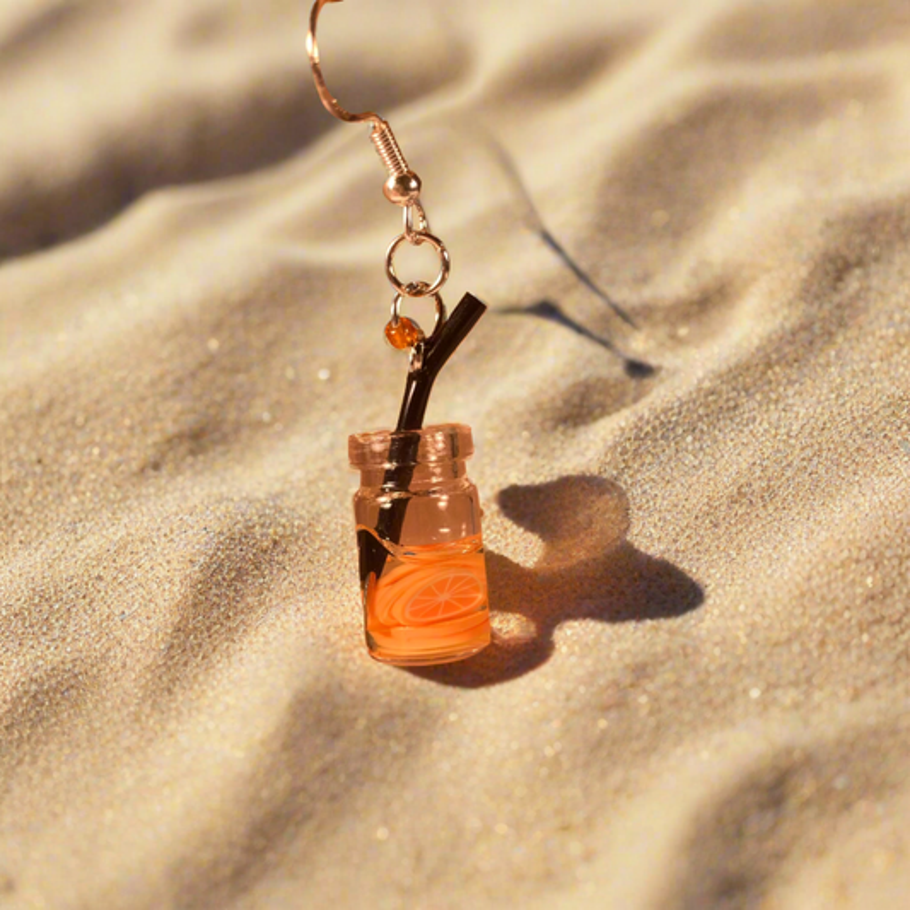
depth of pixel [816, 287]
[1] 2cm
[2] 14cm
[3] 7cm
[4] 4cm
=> 2
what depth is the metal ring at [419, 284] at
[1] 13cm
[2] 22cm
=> 1
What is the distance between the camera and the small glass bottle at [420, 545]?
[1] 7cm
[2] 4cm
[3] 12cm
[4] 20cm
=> 3
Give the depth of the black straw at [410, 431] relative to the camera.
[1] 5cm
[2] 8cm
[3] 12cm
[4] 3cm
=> 3
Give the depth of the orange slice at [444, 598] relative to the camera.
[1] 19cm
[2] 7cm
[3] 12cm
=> 3
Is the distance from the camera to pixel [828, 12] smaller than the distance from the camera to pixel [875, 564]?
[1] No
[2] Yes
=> 1
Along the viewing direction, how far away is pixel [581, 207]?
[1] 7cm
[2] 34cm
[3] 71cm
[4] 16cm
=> 4
